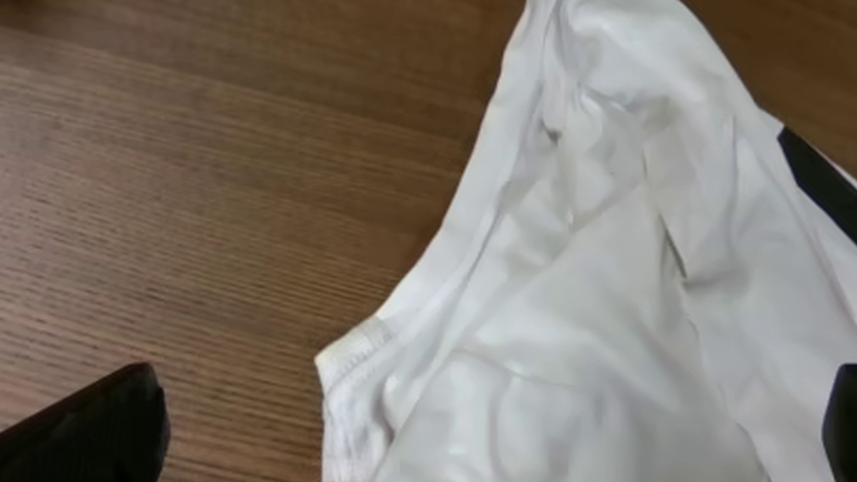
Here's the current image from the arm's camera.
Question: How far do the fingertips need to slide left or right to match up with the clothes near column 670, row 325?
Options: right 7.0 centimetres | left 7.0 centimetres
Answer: right 7.0 centimetres

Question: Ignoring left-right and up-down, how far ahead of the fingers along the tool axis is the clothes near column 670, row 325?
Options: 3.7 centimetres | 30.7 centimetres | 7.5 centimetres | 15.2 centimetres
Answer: 15.2 centimetres

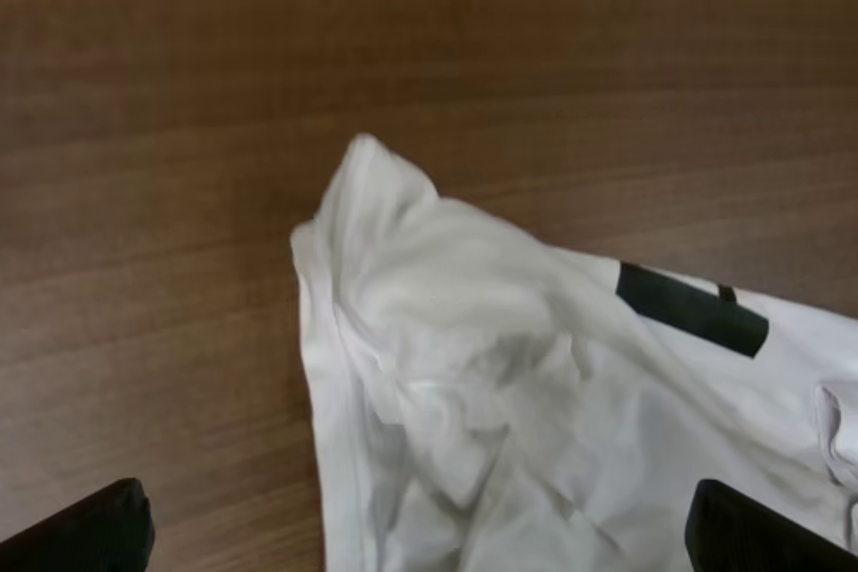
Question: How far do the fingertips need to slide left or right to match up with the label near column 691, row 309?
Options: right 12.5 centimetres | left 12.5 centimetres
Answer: right 12.5 centimetres

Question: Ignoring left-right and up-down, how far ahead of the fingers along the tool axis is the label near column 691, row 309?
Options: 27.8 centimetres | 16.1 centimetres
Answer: 16.1 centimetres

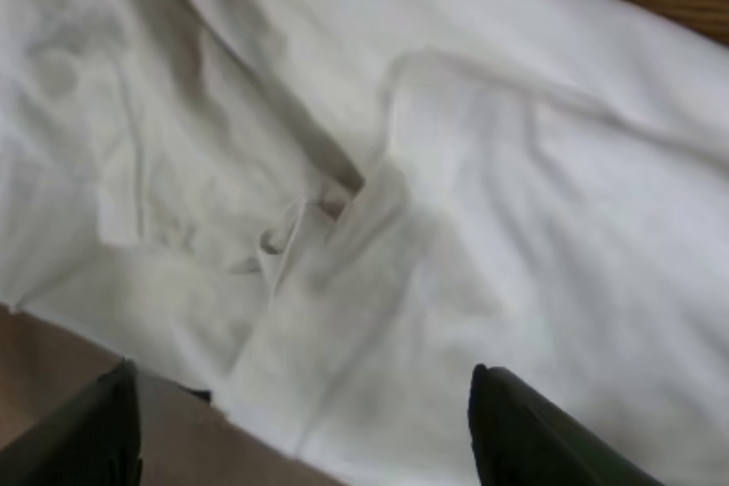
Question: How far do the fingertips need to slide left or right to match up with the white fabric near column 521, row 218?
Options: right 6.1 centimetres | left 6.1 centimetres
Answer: right 6.1 centimetres

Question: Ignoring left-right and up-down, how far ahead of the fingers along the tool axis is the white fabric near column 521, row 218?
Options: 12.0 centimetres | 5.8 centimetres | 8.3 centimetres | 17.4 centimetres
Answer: 8.3 centimetres

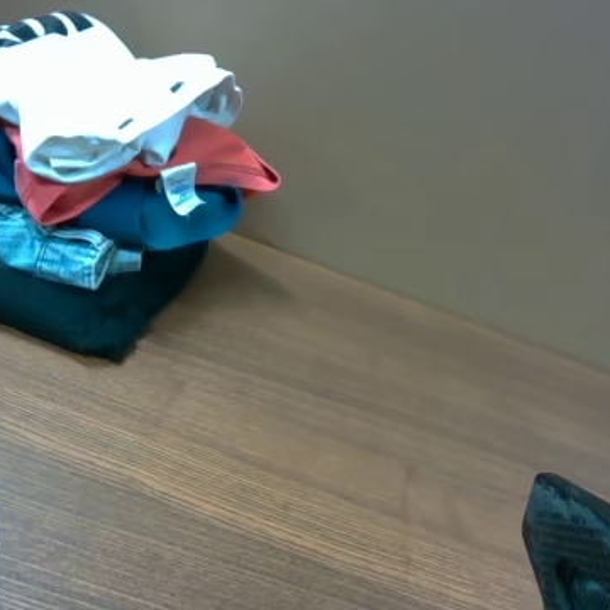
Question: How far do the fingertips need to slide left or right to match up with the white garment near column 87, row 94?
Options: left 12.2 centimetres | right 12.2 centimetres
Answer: left 12.2 centimetres

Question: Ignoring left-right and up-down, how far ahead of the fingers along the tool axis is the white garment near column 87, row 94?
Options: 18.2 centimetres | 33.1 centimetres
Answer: 33.1 centimetres

